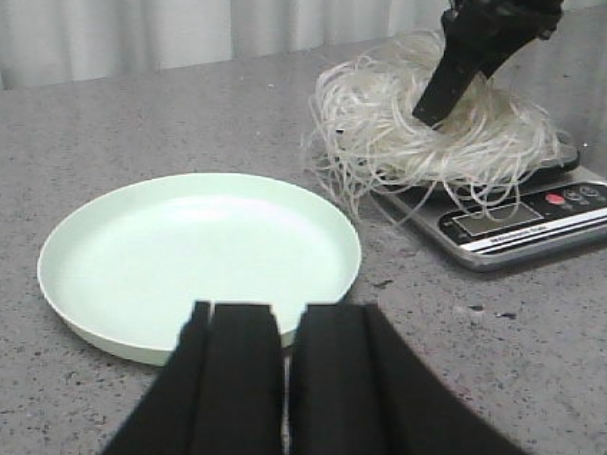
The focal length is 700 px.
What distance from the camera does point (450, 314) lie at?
390 millimetres

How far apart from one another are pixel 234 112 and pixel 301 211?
21.3 centimetres

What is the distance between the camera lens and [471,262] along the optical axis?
41.4 cm

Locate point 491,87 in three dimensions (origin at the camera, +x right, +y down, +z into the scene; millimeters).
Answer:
(122, -91, 455)

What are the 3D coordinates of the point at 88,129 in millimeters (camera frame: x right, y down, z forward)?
(-191, -87, 616)

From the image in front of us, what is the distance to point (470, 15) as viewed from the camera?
400 mm

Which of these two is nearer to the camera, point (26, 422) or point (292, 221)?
point (26, 422)

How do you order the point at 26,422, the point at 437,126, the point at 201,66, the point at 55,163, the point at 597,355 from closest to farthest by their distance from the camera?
the point at 26,422, the point at 597,355, the point at 437,126, the point at 55,163, the point at 201,66

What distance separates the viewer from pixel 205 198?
48.6 centimetres

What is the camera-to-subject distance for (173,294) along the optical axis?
40.1 centimetres

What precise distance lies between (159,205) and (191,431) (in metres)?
0.406

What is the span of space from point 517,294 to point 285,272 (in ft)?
0.438

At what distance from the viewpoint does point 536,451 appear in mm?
315

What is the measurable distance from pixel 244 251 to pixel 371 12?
1.666 ft

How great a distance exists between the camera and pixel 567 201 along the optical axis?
0.459 meters

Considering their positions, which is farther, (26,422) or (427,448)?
(26,422)

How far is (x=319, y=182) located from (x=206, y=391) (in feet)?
1.432

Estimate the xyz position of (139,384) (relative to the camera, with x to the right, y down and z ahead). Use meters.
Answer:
(-0.079, 0.075, 0.342)

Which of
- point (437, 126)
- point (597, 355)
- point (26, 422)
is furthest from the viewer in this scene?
point (437, 126)

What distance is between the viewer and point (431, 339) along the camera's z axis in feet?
1.223

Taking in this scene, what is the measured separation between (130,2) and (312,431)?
0.742m

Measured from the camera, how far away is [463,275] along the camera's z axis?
0.421 metres

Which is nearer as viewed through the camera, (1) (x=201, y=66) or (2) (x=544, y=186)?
(2) (x=544, y=186)
